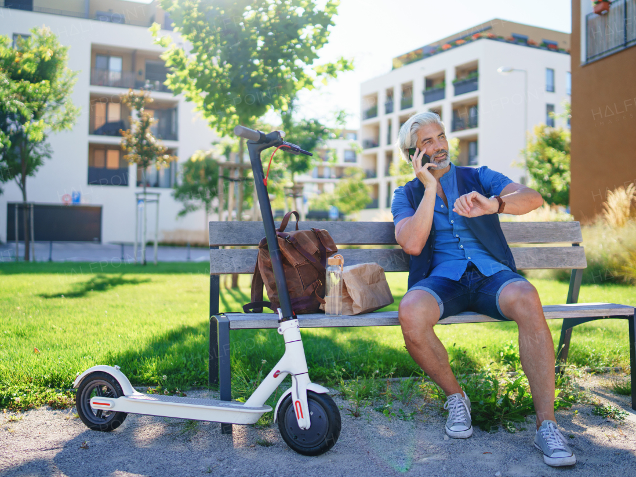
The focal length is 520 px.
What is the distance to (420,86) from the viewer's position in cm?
3980

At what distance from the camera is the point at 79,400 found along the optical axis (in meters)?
2.61

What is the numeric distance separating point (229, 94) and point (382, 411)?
597 cm

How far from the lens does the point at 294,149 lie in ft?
8.28

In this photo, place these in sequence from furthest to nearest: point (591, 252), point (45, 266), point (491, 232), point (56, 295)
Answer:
point (45, 266) → point (591, 252) → point (56, 295) → point (491, 232)

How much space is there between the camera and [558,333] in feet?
15.2

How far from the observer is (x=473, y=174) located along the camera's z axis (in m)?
3.26

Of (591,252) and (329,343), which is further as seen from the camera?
(591,252)

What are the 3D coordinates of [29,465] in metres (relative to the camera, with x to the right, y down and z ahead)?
(-1.24, 0.97, 2.23)

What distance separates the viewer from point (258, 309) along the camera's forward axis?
9.43 feet

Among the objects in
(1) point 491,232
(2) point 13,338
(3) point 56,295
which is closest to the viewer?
(1) point 491,232

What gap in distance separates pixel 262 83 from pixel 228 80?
0.50 m

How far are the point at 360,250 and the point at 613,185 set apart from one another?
11.2 meters

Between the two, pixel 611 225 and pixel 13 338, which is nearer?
pixel 13 338

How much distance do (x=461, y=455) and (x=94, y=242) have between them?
1205 inches

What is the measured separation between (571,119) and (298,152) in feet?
44.1

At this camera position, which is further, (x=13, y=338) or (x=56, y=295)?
(x=56, y=295)

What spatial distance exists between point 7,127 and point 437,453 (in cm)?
1979

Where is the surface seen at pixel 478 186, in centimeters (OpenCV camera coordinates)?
(99, -32, 322)

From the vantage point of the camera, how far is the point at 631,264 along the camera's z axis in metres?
7.84

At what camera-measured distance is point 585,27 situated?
13301 mm

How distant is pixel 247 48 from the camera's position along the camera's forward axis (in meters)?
7.34

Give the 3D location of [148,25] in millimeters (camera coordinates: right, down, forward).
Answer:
(-10429, -13102, 31961)
